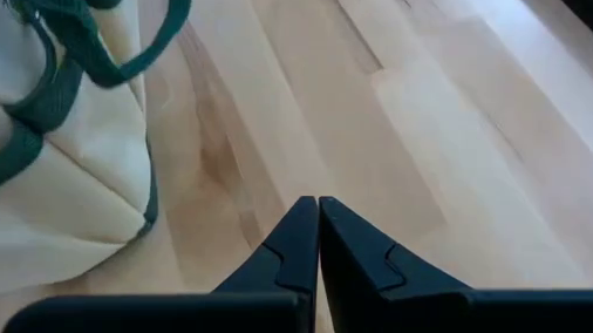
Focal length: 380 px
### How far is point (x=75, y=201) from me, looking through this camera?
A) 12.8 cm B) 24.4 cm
A

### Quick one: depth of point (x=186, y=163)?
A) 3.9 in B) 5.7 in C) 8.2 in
C

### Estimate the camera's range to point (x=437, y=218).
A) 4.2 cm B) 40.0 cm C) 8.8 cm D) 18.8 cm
D

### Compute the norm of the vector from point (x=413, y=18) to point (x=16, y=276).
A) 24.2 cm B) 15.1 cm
A

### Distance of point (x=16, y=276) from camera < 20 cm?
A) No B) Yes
B

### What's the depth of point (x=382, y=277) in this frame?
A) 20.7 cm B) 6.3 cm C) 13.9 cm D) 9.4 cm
B

